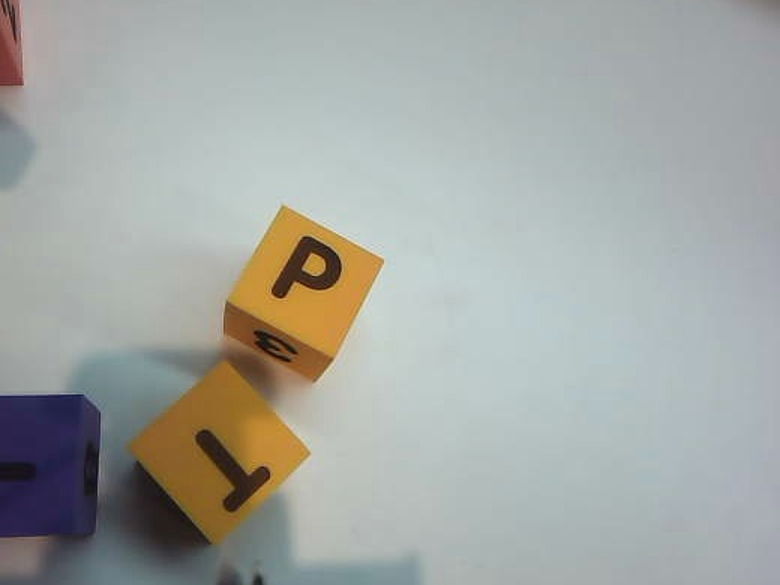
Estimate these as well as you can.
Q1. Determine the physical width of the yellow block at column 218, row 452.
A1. 4.9 centimeters

